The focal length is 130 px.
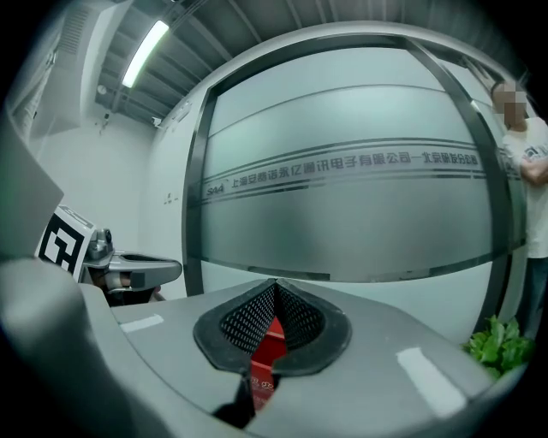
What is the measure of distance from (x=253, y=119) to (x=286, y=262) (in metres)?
0.93

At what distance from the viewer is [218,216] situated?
2.701 ft

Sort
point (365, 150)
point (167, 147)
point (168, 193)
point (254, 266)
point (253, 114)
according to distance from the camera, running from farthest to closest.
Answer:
point (167, 147) > point (168, 193) > point (253, 114) > point (254, 266) > point (365, 150)

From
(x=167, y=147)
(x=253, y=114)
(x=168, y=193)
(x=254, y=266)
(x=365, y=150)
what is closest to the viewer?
(x=365, y=150)

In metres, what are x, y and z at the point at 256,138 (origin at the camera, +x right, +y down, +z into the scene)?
(-0.118, -0.489, 0.740)

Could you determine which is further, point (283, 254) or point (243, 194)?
point (243, 194)

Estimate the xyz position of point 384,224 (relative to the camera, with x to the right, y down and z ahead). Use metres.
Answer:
(0.446, 0.036, 0.439)

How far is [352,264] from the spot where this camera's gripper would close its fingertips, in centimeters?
52.3

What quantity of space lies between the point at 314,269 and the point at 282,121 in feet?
2.73

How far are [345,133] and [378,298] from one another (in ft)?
2.54

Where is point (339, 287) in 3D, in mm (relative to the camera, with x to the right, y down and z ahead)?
(281, 313, 492)

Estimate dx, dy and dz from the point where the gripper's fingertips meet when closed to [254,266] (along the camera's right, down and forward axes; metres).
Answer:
(-0.105, 0.225, 0.570)

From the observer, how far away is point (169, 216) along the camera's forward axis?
104.9 centimetres

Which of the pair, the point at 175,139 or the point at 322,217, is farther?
the point at 175,139

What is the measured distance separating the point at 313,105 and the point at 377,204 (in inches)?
25.06

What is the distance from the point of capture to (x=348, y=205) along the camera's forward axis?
505 millimetres

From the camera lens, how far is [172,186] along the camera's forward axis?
3.488 feet

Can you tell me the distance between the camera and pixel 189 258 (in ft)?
2.74

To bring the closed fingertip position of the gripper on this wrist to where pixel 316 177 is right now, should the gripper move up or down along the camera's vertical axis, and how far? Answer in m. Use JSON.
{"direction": "up", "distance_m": 0.231}

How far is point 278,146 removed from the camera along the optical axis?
668 mm

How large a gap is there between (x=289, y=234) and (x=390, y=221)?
44.8 centimetres

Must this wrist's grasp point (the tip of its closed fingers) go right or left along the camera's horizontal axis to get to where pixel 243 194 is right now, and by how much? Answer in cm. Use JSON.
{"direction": "left", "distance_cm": 17.9}

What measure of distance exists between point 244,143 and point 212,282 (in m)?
0.99

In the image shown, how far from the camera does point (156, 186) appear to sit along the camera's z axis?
1.32 m

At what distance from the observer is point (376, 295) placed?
419mm

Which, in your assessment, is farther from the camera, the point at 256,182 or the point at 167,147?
the point at 167,147

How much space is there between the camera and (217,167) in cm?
87.3
